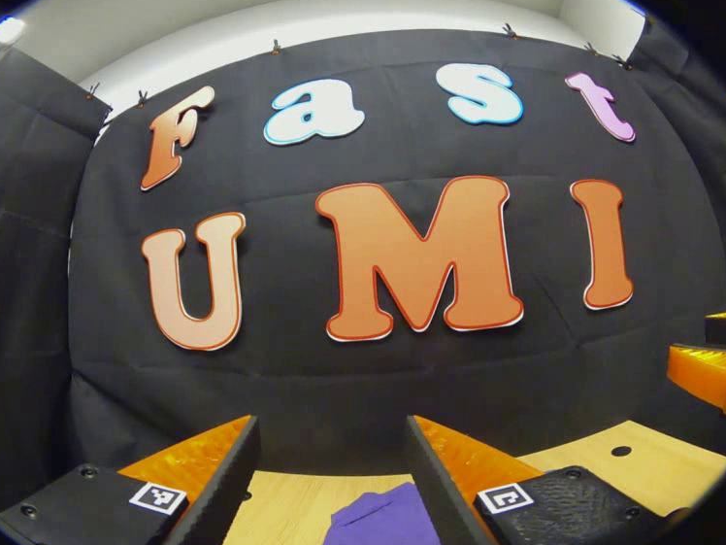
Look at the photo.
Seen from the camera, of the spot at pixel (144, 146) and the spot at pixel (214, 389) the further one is the spot at pixel (144, 146).
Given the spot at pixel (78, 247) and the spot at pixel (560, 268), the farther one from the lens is the spot at pixel (78, 247).
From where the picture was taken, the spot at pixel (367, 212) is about fifty-six centimetres away.
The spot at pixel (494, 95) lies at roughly fifty-six centimetres from the camera.
